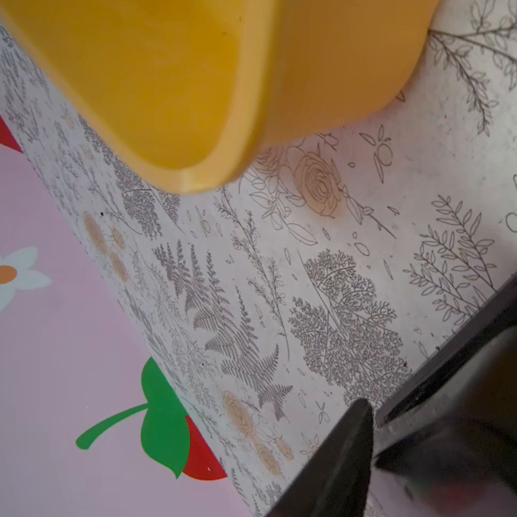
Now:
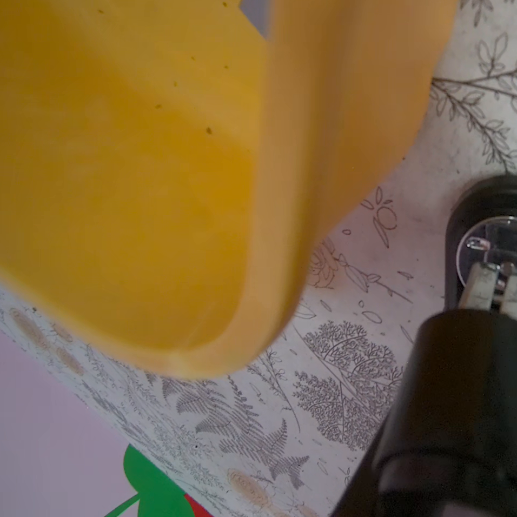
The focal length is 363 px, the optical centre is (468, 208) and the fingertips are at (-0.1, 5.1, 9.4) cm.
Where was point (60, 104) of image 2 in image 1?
[153, 14]
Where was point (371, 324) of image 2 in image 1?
[360, 256]
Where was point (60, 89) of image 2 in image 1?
[155, 4]
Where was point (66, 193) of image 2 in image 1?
[142, 71]
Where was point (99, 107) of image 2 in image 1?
[180, 24]
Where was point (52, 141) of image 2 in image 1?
[141, 36]
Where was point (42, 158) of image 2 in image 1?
[131, 45]
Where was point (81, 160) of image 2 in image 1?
[158, 53]
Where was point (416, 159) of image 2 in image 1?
[414, 102]
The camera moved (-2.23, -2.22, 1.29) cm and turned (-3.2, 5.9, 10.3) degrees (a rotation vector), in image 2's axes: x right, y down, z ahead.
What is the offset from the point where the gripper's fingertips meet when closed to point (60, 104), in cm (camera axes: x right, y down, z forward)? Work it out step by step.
In image 1: (153, 14)
Lens distortion: small, but non-square pixels can throw off triangulation
Depth by eye ≈ 10.3 cm
Right of the camera ≈ -11.6 cm
Down from the camera ≈ -2.8 cm
Offset = (right, down, depth) - fingertips = (-11.6, -2.8, 10.3) - (-0.1, 5.1, 9.4) = (-11.5, -7.9, 0.9) cm
Between the fingers? no
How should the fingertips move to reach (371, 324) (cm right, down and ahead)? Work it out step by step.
In image 1: (360, 256)
Lens distortion: small
Corrected for the turn = (360, 256) rotated by (3.2, -5.9, -10.3) degrees = (328, 259)
Shift in y = 259 - 324 = -65 px
Pixels from centre = 259 - 208 = 51 px
Depth = (focal length × move down - pixels from centre × move ahead) / shift = (363 × (-2.22) - 51 × 1.29) / (-65) = (-805.86 - 65.79) / (-65) = -871.65 / (-65) = 13.4 cm
Right of the camera ≈ -3.6 cm
Down from the camera ≈ 4.0 cm
Offset = (right, down, depth) - fingertips = (-3.6, 4.0, 13.4) - (-0.1, 5.1, 9.4) = (-3.5, -1.1, 4.0) cm
Between the fingers? no
